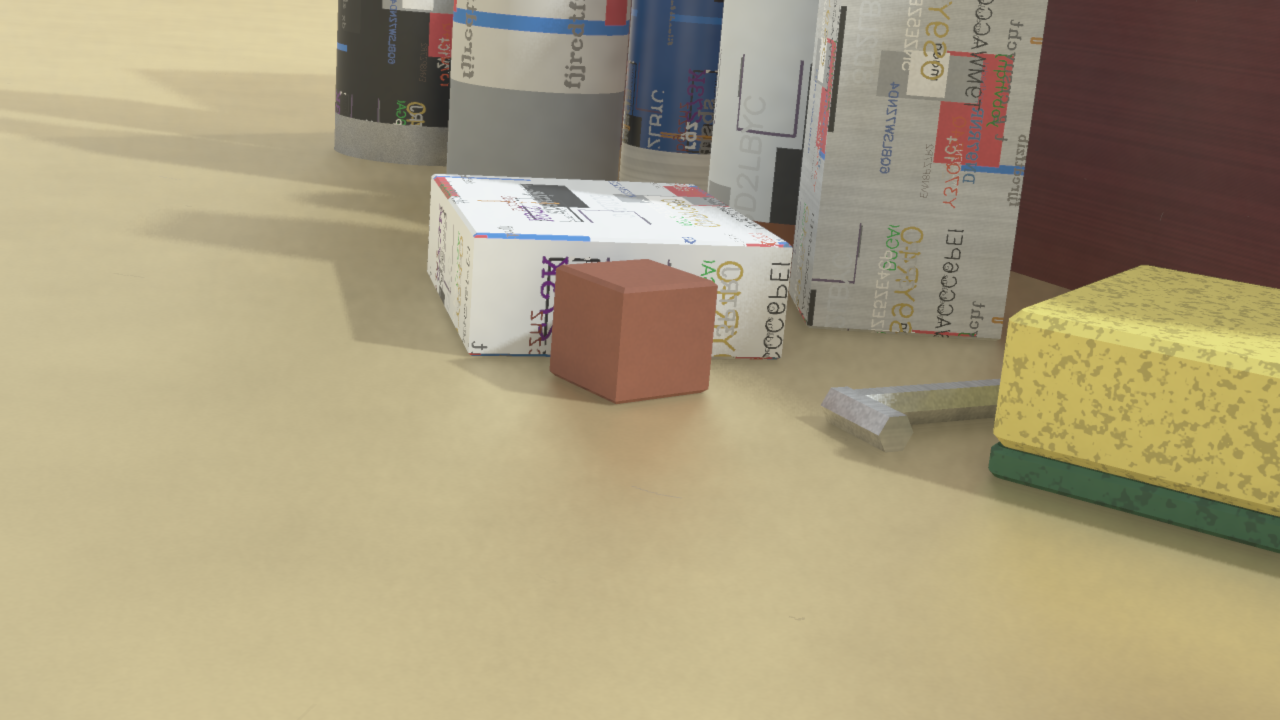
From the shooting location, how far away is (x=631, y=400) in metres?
0.325

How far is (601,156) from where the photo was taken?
54.0 centimetres

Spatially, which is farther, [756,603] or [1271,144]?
[1271,144]

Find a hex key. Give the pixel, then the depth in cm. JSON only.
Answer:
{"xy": [919, 402], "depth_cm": 32.3}

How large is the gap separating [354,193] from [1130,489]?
32.9cm

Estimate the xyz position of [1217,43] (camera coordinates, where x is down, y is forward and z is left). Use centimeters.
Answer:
(-8.4, 42.3, -15.3)

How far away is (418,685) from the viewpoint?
0.651 feet

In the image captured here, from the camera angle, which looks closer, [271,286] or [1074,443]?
[1074,443]

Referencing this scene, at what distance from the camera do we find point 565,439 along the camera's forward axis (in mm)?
298

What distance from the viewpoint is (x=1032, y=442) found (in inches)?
11.41

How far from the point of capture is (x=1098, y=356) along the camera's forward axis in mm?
280

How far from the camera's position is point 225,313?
37.0 centimetres

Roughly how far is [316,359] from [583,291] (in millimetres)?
60

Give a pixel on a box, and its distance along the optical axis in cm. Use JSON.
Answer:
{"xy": [579, 222], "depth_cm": 36.6}

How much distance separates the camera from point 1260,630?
0.774 feet

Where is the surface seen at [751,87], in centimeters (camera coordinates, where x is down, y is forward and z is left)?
(-7.8, 45.4, -3.2)

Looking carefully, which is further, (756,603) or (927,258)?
(927,258)

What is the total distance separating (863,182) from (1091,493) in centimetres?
12.9

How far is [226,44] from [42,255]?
27.25 inches
